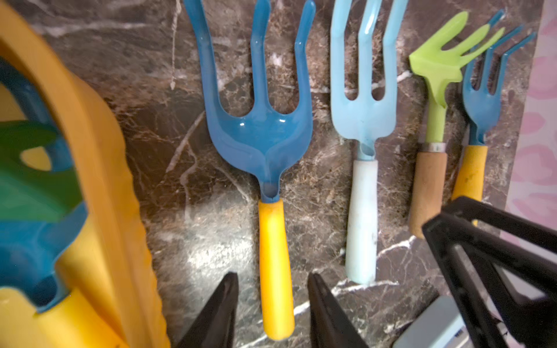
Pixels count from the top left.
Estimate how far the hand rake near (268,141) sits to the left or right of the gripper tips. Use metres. Left 0.003 meters.
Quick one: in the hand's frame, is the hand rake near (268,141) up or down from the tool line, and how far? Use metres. Up 0.047 meters.
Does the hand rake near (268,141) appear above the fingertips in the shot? Yes.
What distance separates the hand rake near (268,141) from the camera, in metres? 0.129 meters.
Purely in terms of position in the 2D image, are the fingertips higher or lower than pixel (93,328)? Higher.
